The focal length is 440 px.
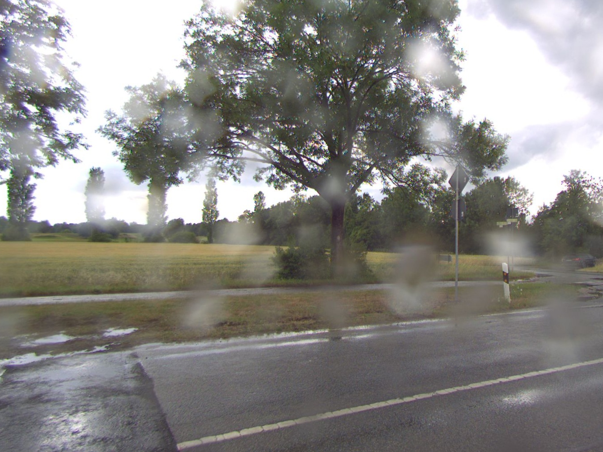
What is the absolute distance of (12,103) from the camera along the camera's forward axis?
43.3 feet

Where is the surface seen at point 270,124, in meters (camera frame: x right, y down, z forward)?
(-1.01, -3.27, 15.03)

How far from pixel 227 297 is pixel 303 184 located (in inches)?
299

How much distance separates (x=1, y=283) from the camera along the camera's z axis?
42.0 feet

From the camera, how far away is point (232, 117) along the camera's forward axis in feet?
46.4

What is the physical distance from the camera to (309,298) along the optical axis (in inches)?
403

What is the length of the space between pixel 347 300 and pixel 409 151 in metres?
11.7

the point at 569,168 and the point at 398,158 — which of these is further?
the point at 569,168

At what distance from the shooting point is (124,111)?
53.9ft

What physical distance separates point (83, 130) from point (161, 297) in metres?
9.94

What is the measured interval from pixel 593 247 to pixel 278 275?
47.3 meters

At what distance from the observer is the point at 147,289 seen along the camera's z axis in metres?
11.4

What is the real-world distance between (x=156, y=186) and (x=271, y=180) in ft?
33.7

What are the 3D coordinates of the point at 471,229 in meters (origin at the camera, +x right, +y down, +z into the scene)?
(24.62, 0.45, 61.51)

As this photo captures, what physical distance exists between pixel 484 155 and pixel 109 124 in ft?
45.5

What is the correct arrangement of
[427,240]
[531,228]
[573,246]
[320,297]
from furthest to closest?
[427,240], [531,228], [573,246], [320,297]

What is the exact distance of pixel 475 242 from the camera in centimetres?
6313

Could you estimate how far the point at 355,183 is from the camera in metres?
17.4

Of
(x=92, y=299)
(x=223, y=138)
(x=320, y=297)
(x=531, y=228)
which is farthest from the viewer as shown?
(x=531, y=228)

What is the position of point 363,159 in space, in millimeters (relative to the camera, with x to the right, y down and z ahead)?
(2748, -2787, 19093)

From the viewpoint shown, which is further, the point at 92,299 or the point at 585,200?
the point at 585,200

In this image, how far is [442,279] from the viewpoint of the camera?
53.2 feet

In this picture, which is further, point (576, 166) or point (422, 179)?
point (576, 166)
